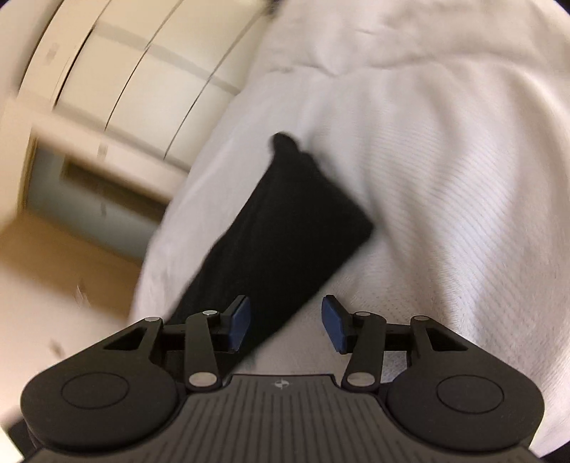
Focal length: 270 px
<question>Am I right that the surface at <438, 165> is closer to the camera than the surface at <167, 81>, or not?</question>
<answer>Yes</answer>
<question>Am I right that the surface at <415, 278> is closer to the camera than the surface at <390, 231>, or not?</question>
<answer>Yes</answer>
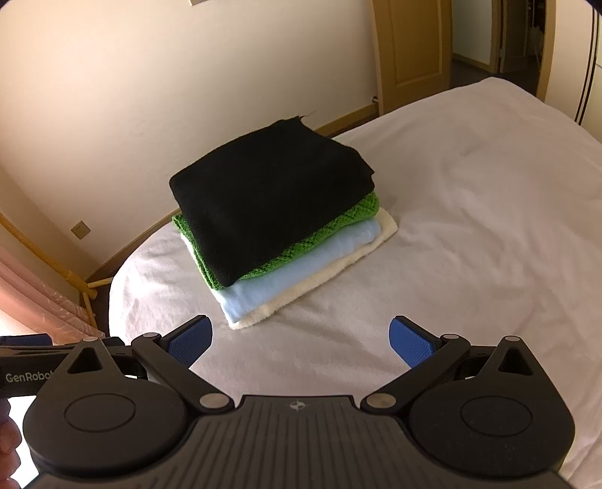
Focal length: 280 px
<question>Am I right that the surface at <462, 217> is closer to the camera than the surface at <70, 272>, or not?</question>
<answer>Yes</answer>
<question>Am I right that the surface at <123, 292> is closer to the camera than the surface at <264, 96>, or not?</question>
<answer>Yes</answer>
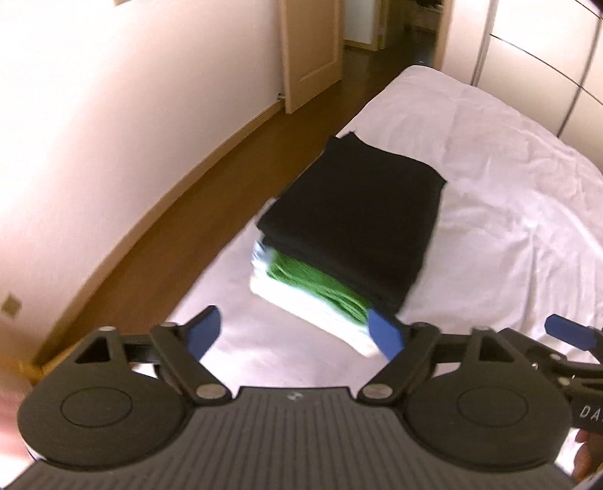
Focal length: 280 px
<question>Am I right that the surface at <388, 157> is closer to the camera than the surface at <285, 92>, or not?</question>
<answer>Yes</answer>
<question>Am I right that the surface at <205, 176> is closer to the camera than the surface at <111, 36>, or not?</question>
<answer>No</answer>
